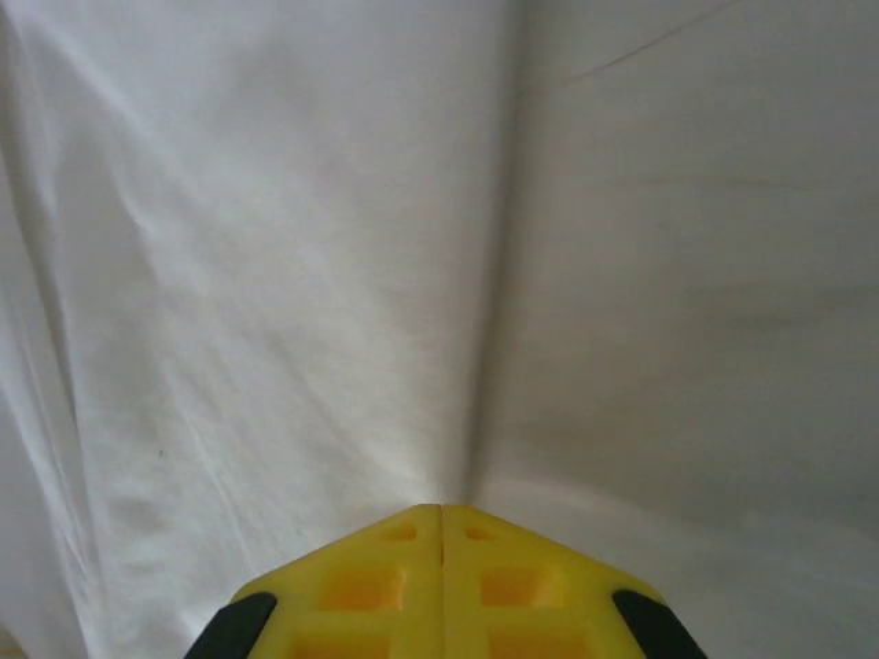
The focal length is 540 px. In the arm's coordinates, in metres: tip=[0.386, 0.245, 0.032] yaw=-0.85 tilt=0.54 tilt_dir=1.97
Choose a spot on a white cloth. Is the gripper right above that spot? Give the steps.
White cloth: at (276, 275)
Where the gripper would land: (486, 482)
Gap right in the picture ≈ -0.050 m
Gap up in the picture ≈ 0.039 m
Picture right, in the arm's axes = (cos(yaw), sin(yaw)) = (cos(-0.85), sin(-0.85)) = (0.660, -0.751)
Picture up, in the arm's axes = (-sin(yaw), cos(yaw)) = (0.751, 0.660)
Move = gap right * picture right + gap up * picture up = -0.050 * (0.660, -0.751) + 0.039 * (0.751, 0.660) = (-0.004, 0.063) m
Goal = tip + move = (0.386, 0.245) + (-0.004, 0.063) = (0.382, 0.308) m
Length of the move = sqrt((-0.004)^2 + 0.063^2) = 0.063 m
Lined up (within 0.02 m)? 0.063 >= 0.02, so no
